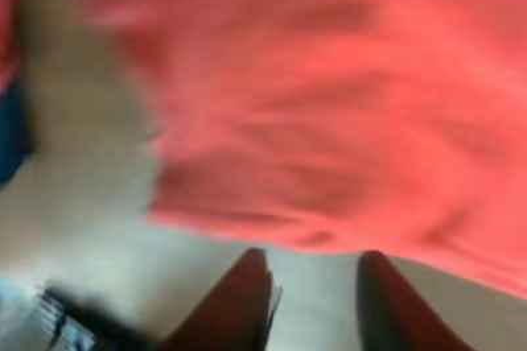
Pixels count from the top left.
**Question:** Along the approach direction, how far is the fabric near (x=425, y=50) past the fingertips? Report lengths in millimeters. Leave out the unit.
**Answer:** 132

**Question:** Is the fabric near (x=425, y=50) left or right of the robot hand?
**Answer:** right

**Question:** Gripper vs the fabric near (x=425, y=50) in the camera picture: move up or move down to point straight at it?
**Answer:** up

